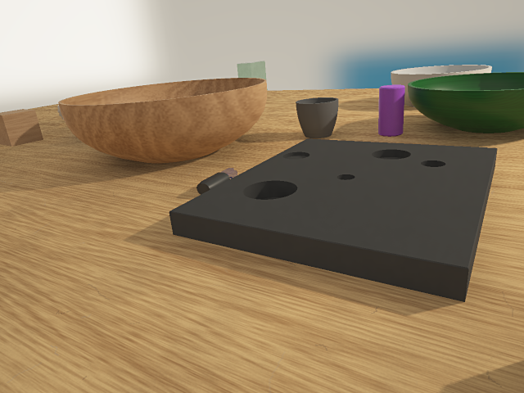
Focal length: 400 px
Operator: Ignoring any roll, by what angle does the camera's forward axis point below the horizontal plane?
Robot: About 21°.
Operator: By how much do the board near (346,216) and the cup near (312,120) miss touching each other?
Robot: About 6.5 centimetres.
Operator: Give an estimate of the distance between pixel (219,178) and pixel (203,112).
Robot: About 7.3 centimetres.
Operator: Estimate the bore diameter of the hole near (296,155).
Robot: About 2.4 centimetres.
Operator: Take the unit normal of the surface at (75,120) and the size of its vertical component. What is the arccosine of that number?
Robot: About 82°.
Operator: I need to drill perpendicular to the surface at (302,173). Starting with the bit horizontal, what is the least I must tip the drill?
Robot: About 90°.
